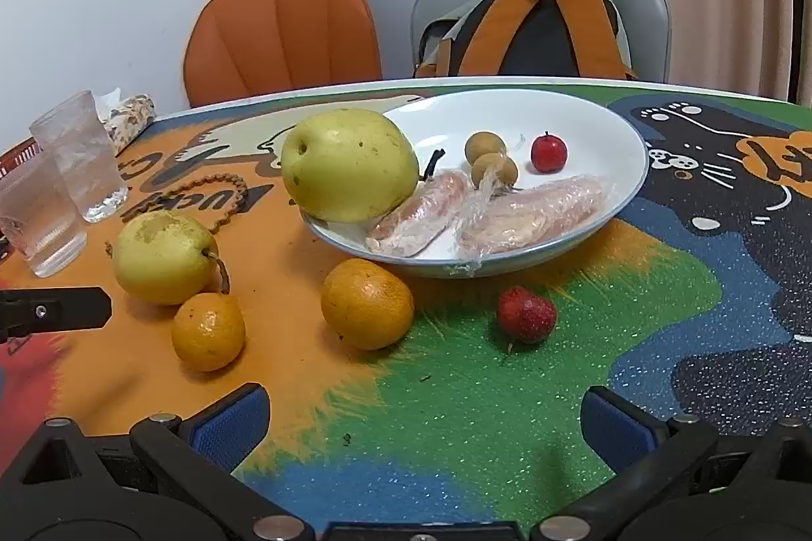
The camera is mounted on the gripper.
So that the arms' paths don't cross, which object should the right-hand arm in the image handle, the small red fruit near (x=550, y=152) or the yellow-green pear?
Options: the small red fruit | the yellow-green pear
the small red fruit
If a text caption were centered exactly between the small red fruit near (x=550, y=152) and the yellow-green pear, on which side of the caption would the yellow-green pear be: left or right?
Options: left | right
left
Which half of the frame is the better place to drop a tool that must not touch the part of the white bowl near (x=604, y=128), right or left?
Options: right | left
left
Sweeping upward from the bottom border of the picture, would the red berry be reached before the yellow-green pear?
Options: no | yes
yes
